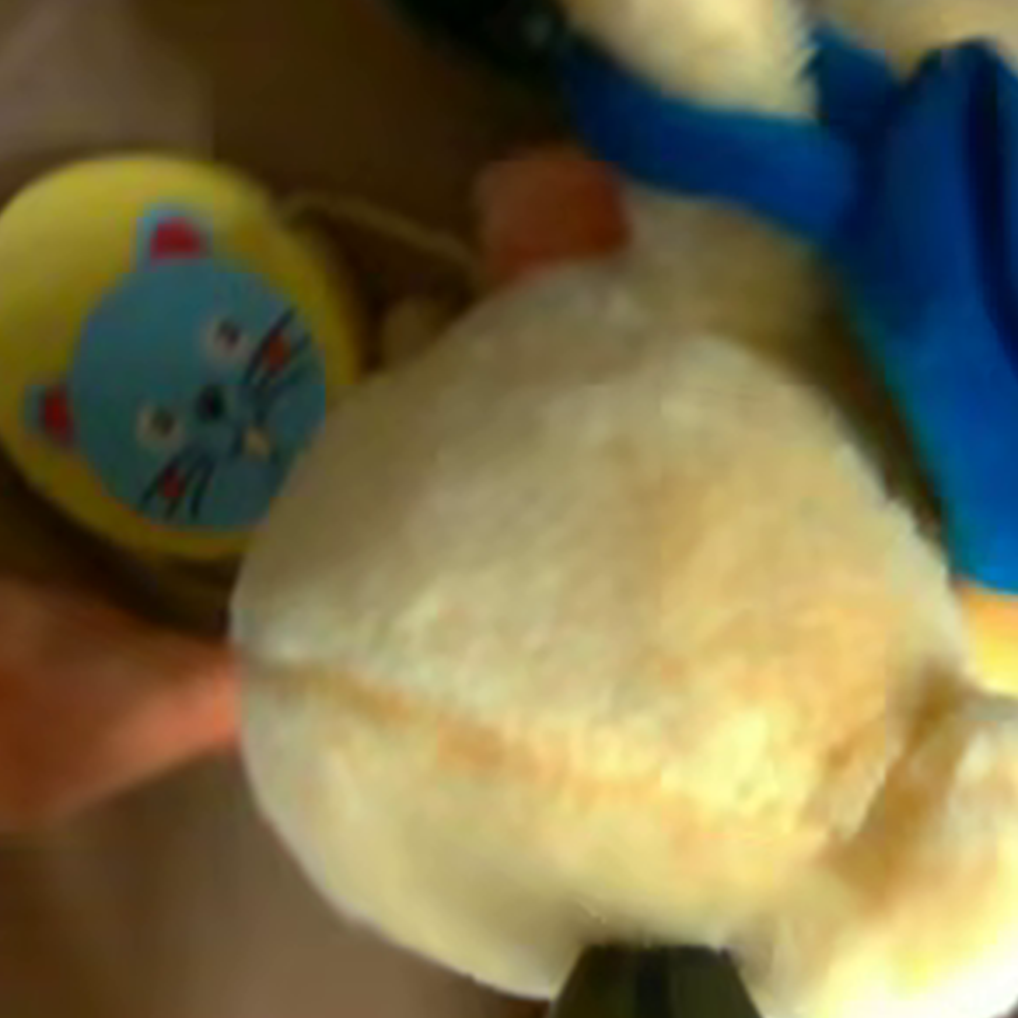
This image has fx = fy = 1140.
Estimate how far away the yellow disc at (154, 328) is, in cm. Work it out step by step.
Physical size ≈ 4.9 cm
Edge pixels: (45, 496), (250, 182)
Size in the image = √((250 - 45)² + (496 - 182)²) = 375 px
Depth = focal length × physical size / size in the image = 1140 × 4.9 / 375 = 14.9 cm
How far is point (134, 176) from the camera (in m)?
0.134
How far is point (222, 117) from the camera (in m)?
0.137
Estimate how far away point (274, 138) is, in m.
0.138
